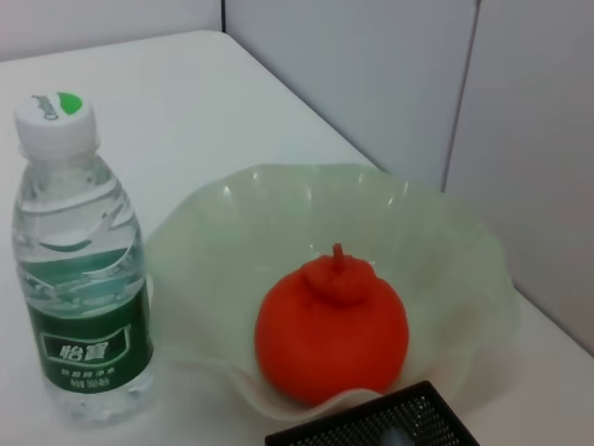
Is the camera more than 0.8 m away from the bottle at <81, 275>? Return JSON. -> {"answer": false}
